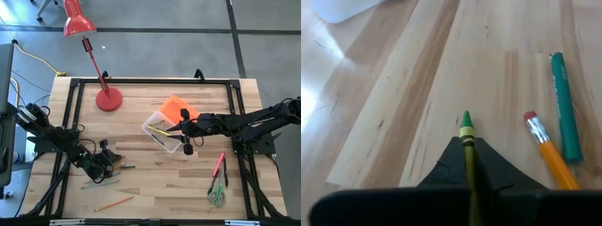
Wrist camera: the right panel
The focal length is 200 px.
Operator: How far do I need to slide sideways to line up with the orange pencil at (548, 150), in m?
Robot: right: 0.032 meters
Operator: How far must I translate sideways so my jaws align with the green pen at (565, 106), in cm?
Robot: right: 4.4 centimeters
